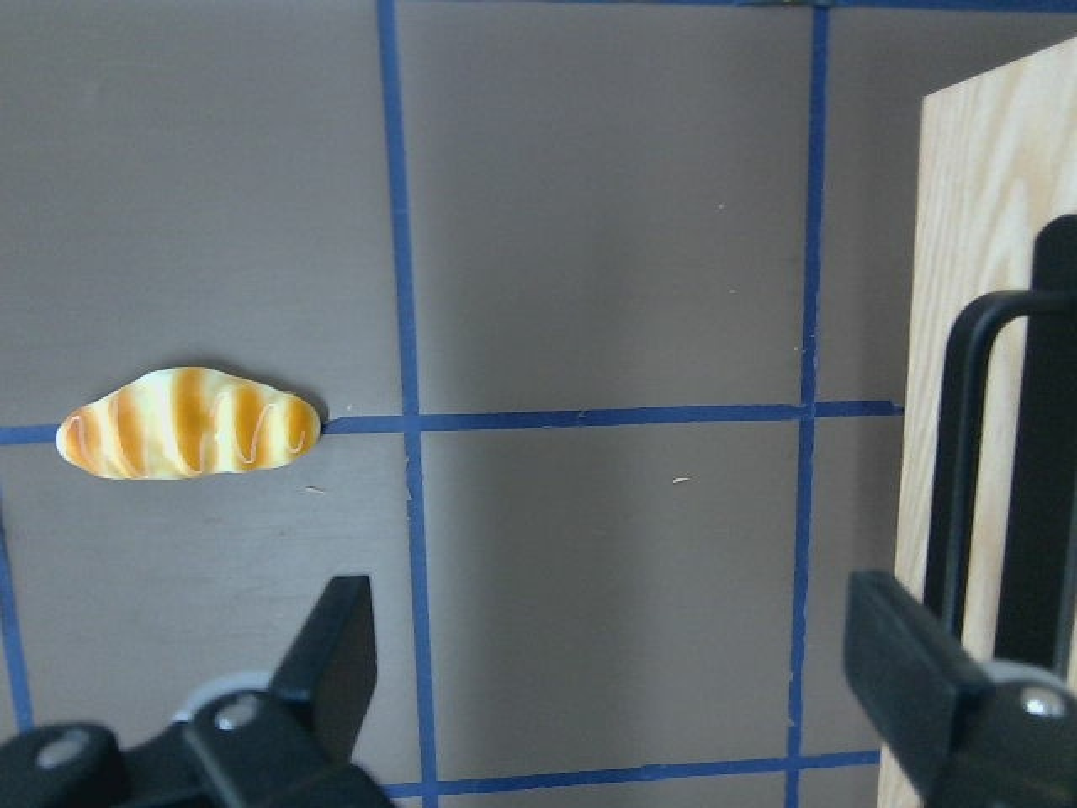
Prompt: Compute the real length of the toy bread roll. Measure in centimetres.
Response: approx. 13.2 centimeters

Prompt: Would a 10 centimeters slot accommodate the toy bread roll widthwise? Write 1 for yes and 0 for no.
Response: 1

